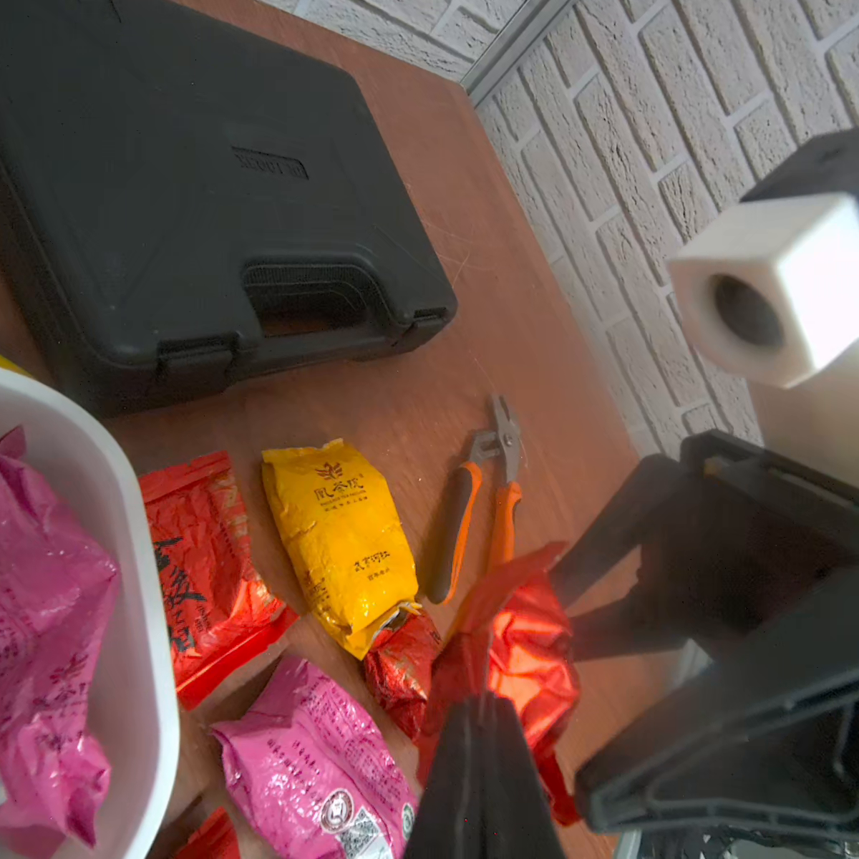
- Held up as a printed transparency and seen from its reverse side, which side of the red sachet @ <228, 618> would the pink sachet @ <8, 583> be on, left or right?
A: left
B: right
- B
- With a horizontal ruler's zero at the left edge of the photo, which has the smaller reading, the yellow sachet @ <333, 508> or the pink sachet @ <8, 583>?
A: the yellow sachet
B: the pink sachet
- B
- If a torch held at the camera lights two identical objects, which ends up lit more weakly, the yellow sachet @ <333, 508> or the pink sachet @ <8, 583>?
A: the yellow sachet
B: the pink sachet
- A
